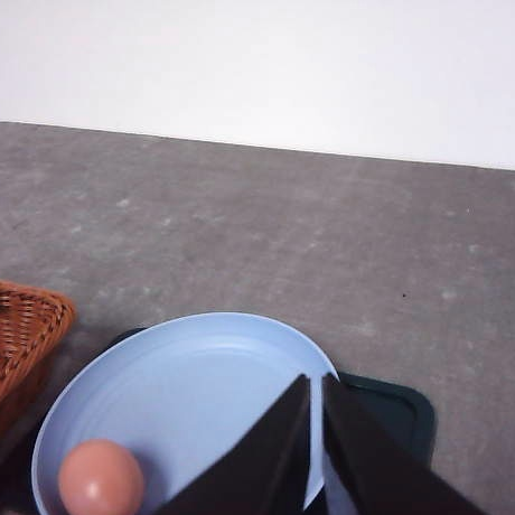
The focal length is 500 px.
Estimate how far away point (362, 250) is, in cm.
54.1
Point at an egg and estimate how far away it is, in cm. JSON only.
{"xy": [101, 483], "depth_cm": 28.3}
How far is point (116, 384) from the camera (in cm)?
38.3
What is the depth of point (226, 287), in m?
0.497
